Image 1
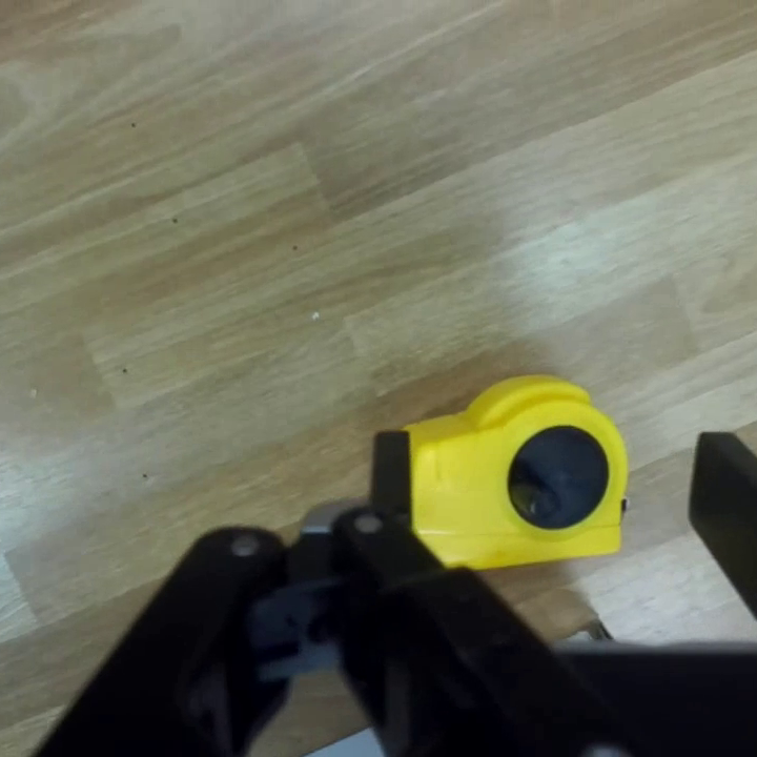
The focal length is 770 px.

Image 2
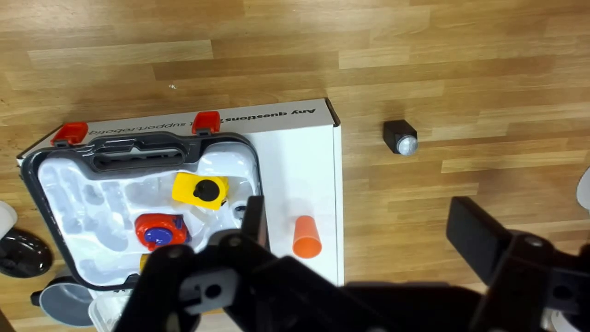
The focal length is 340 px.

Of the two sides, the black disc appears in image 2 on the left.
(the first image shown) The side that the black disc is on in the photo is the right.
